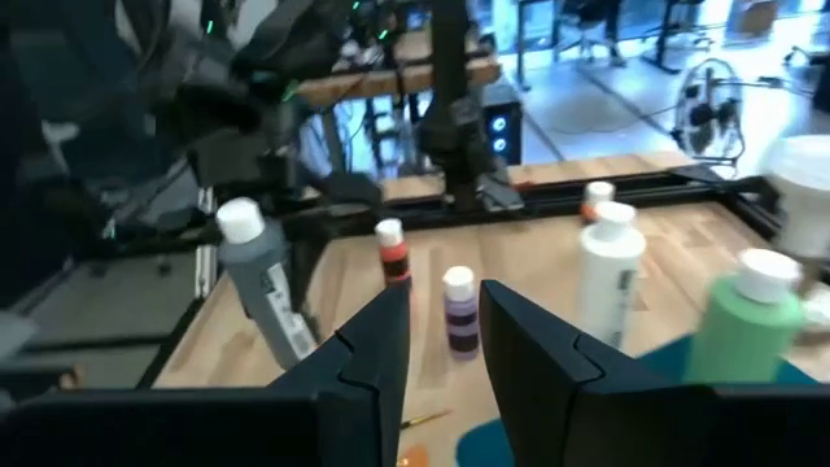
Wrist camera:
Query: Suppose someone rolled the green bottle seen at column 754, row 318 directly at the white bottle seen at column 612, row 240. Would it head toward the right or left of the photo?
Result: left
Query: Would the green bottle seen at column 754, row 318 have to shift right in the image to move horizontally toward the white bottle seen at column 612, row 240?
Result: no
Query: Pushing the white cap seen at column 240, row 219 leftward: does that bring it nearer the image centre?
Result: no
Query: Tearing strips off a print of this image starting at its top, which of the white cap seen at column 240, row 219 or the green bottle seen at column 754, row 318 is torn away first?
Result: the white cap
